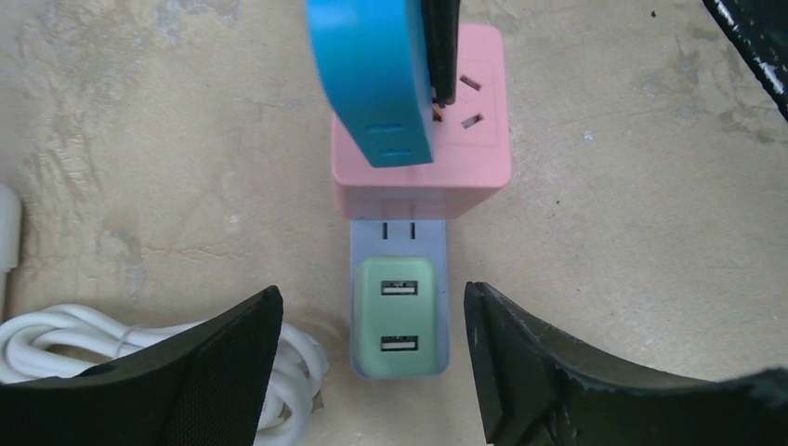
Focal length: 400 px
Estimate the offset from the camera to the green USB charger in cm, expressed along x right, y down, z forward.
-0.2, 2.1, 13.5

